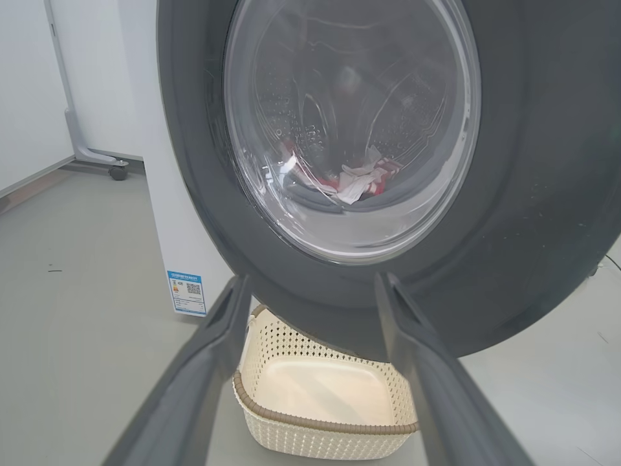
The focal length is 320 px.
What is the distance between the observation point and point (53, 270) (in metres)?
0.565

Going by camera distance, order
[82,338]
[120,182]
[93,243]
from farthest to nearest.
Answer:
[120,182]
[93,243]
[82,338]

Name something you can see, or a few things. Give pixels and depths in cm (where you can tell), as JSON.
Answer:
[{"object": "door glass", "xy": [345, 129]}, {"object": "basket", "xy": [319, 401], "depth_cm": 49.4}]

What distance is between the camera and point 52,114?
0.861m

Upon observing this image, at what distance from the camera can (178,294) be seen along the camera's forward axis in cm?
54.6

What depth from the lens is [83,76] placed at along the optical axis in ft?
2.806

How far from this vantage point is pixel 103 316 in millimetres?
521

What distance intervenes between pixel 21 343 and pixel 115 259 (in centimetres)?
22.1

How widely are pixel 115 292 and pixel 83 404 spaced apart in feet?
0.682

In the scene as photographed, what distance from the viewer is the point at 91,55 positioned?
0.824 meters

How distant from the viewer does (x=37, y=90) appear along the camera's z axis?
2.619ft

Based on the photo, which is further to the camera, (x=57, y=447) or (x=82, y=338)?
(x=82, y=338)

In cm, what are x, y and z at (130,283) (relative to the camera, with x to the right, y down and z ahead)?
(-34.1, 9.7, 59.1)

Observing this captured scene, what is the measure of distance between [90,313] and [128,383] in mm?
153

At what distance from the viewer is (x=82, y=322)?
19.75 inches

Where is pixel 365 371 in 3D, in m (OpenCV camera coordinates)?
(0.093, 0.234, 0.524)

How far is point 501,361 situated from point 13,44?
129.7 centimetres

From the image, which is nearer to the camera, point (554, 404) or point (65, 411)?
point (65, 411)
